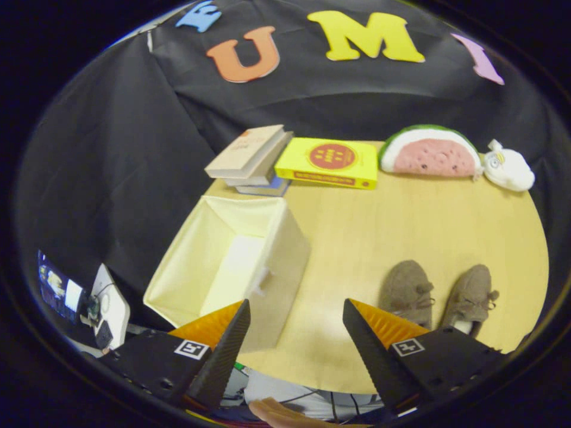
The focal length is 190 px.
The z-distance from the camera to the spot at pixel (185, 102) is 78 cm.
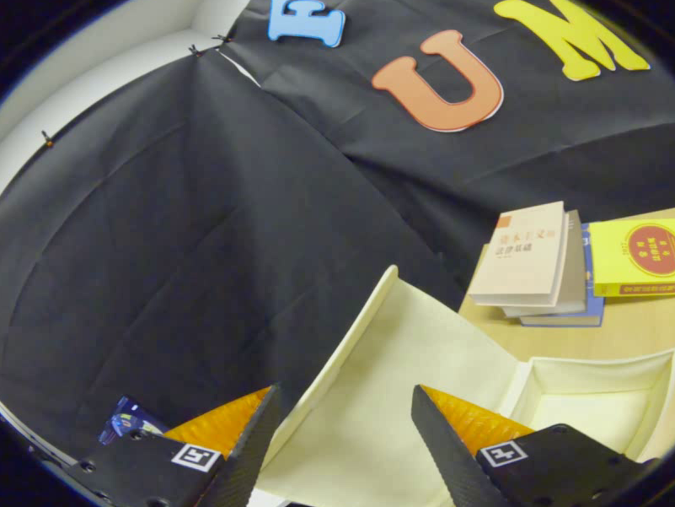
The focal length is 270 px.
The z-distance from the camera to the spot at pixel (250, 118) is 89 cm.
